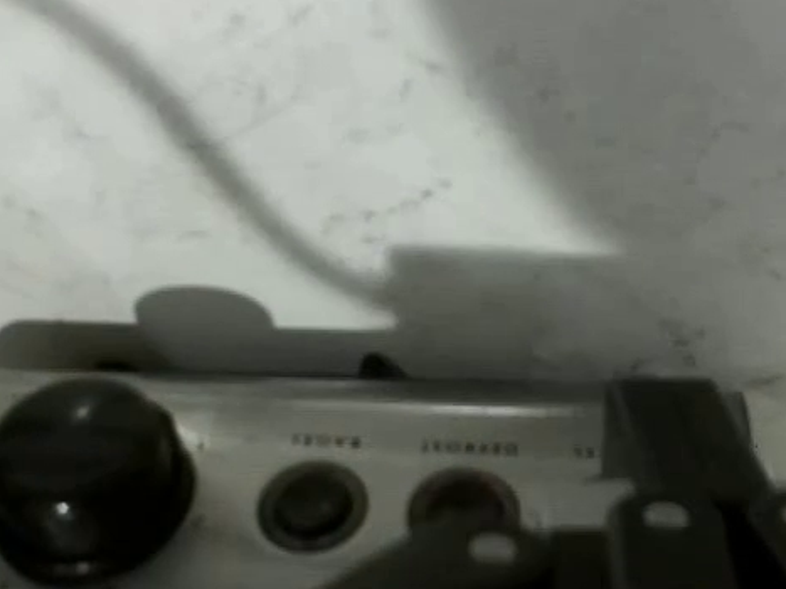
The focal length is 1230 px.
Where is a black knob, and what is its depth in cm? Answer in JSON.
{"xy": [84, 482], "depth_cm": 17.0}
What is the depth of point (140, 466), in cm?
17.4
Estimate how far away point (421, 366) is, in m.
0.231
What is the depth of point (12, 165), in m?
0.205
